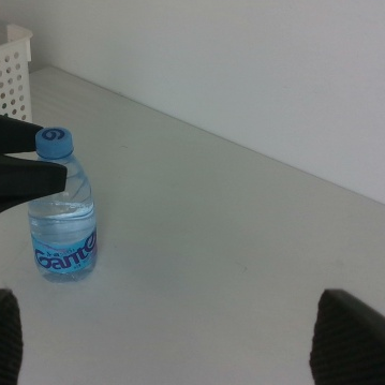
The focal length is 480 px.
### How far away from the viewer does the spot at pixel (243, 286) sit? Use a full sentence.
The spot at pixel (243, 286) lies at roughly 52.0 cm from the camera.

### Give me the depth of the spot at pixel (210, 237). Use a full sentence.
The spot at pixel (210, 237) sits 57.7 cm from the camera.

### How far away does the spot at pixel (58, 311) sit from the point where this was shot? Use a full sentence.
The distance from the camera to the spot at pixel (58, 311) is 46.6 cm.

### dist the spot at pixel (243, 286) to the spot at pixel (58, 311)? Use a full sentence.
The spot at pixel (58, 311) lies at a distance from the spot at pixel (243, 286) of about 19.3 cm.

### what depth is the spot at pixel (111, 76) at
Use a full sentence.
From the viewpoint of this photo, the spot at pixel (111, 76) is 81.7 cm away.

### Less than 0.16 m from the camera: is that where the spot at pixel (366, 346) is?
yes

